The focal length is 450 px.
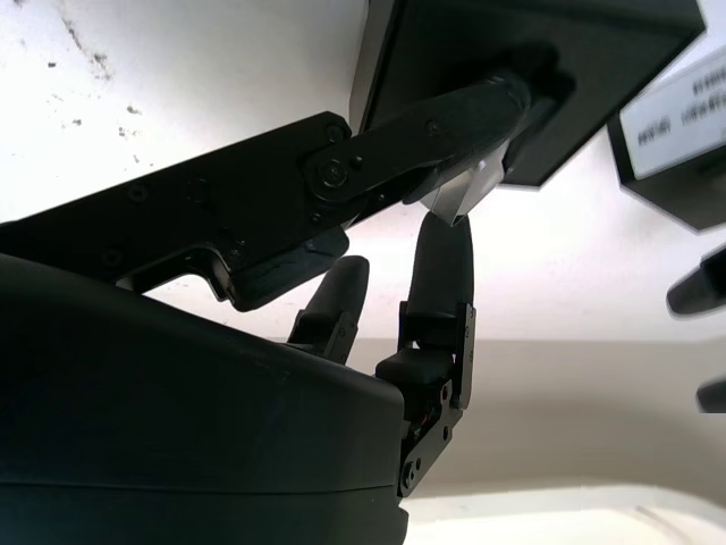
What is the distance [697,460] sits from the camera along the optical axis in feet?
3.634

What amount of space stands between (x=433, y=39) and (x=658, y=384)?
1319mm

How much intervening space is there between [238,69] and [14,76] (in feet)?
0.303

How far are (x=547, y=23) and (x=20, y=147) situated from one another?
250 mm

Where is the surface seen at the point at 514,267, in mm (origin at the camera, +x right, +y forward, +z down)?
(135, 425, -6)

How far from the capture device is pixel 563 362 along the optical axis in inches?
44.95

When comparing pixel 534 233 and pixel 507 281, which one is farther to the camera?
pixel 507 281

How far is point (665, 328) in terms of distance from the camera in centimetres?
74.6

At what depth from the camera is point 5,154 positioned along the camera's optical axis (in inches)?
9.08

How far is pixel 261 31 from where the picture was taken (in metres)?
0.163

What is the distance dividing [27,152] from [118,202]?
0.718 feet

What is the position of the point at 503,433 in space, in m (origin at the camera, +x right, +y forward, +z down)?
(0.322, 1.098, 0.395)

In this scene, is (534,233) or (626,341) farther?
(626,341)

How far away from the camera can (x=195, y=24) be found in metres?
0.159

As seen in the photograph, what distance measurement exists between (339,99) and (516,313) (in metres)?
0.487

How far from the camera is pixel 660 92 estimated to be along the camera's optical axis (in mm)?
193

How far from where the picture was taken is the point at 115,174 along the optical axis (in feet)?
0.825

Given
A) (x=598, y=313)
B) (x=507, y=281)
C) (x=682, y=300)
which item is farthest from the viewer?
(x=598, y=313)

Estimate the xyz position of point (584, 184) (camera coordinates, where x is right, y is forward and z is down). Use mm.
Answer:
(132, 276, -55)

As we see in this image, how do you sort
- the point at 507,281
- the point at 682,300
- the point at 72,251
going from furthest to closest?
the point at 507,281
the point at 682,300
the point at 72,251

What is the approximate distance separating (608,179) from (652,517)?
893 millimetres

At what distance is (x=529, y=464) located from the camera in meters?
1.084

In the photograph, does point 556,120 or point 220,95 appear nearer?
point 556,120
